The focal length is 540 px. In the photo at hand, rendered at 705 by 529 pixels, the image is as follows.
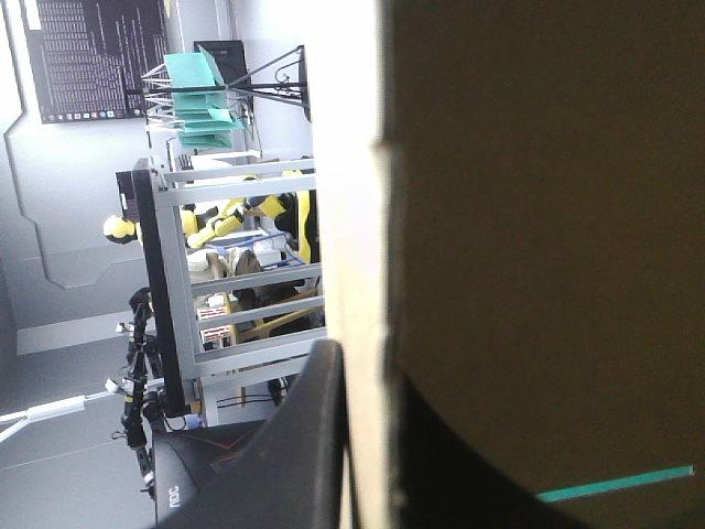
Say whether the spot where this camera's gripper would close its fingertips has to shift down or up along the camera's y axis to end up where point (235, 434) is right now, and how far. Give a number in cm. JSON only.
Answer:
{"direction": "down", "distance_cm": 52.5}

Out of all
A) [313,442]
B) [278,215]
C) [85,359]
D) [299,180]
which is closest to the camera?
[313,442]

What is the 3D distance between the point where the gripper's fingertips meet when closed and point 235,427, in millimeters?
1567

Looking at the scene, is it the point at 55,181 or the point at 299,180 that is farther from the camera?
the point at 55,181

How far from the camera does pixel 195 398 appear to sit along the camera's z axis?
5.737 ft

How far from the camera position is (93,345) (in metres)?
4.940

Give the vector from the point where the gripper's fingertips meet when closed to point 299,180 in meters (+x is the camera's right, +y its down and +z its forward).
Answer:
(-0.130, -0.181, 1.305)

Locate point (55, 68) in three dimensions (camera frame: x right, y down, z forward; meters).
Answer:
(-2.577, -1.486, 4.852)

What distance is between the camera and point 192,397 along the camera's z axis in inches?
68.73

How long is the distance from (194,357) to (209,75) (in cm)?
218.9

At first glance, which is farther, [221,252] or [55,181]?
[55,181]

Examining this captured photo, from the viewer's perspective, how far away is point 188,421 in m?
1.818

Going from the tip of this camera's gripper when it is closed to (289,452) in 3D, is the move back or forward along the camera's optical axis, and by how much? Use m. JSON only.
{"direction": "back", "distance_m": 0.045}

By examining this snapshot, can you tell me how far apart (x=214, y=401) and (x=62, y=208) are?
4.041 meters

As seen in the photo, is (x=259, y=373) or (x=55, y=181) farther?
(x=55, y=181)

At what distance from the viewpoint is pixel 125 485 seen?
356.3 centimetres

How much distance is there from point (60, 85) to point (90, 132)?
1.533 ft

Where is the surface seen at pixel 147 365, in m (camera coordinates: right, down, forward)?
(-0.765, 0.488, 2.086)

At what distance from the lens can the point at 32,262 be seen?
16.726 feet

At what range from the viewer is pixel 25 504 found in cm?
353.1

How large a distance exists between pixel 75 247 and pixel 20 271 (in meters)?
0.529

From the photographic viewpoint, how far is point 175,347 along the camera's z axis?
166.7 centimetres

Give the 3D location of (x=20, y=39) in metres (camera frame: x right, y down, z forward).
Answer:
(-2.820, -1.707, 4.736)

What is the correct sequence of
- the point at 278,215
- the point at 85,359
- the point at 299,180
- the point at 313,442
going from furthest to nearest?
the point at 85,359, the point at 278,215, the point at 299,180, the point at 313,442

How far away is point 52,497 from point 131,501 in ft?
1.824

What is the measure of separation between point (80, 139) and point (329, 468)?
5560 millimetres

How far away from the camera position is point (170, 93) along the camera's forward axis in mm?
3332
